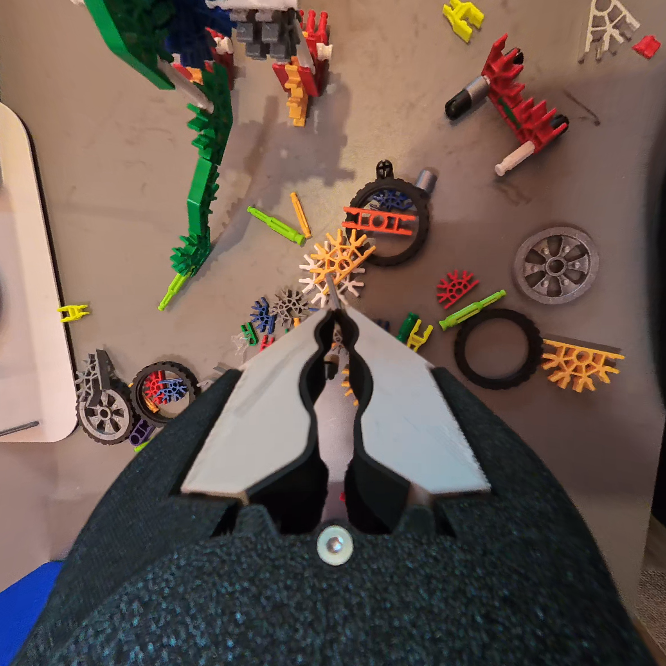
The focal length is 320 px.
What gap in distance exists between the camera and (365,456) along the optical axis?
2.71 inches

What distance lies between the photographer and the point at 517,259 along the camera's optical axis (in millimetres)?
162

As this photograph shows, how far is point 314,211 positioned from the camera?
7.23 inches

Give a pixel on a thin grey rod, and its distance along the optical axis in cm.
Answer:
[332,293], 17.3 cm

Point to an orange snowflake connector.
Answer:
[341,259]

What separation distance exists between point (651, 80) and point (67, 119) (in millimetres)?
318

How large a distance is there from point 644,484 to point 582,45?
226mm

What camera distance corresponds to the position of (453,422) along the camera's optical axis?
3.01 inches

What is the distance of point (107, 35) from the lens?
0.094 metres

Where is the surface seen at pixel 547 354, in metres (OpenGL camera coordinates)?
(0.114, -0.012, -0.164)

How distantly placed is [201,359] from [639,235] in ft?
0.830

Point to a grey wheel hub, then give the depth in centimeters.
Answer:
(556, 265), 16.1 centimeters

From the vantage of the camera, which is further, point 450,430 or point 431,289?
point 431,289

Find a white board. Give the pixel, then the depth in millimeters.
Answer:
[14, 293], 222 millimeters

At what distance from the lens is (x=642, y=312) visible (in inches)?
6.24

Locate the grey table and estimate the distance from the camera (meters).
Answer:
(108, 171), 0.203 meters

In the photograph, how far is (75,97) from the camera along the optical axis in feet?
0.661

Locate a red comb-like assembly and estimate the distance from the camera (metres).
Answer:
(504, 89), 0.150 metres

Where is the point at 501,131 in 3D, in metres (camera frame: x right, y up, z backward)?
(0.086, 0.102, -0.162)

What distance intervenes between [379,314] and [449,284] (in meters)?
0.042

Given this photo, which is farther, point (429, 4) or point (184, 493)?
point (429, 4)

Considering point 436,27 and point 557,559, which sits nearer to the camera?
point 557,559

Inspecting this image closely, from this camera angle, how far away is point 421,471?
0.215 ft
